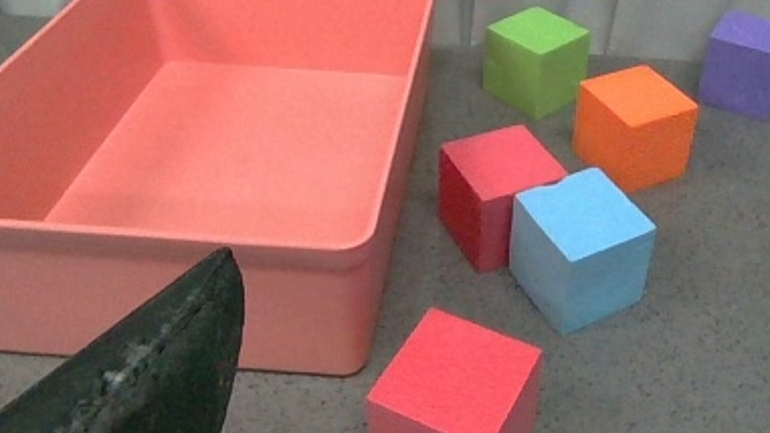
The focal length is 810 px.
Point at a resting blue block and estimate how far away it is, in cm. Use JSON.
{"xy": [579, 237], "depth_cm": 43.1}
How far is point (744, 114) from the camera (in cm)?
66.1
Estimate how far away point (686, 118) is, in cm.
54.9
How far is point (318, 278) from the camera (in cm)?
36.4
